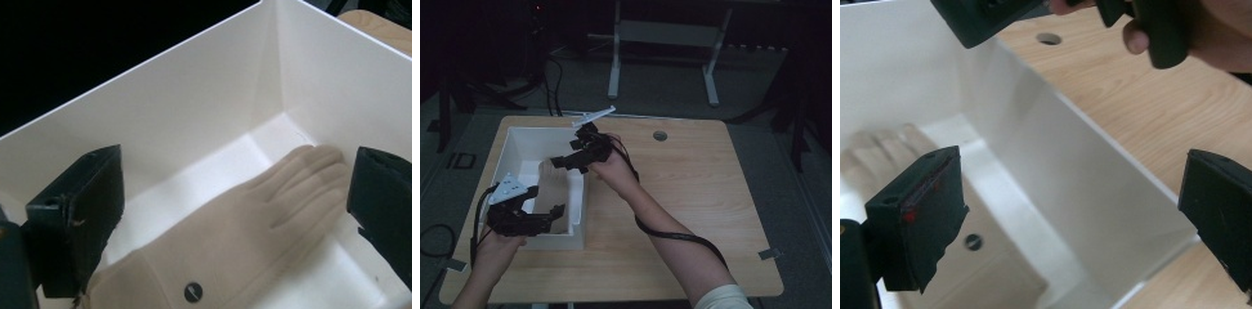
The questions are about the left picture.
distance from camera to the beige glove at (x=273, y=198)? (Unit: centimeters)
25.8 centimeters, roughly.
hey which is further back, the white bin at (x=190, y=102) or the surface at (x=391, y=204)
The white bin at (x=190, y=102) is the farther one.
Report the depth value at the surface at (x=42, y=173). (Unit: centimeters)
The camera is 25.6 centimeters from the surface at (x=42, y=173).
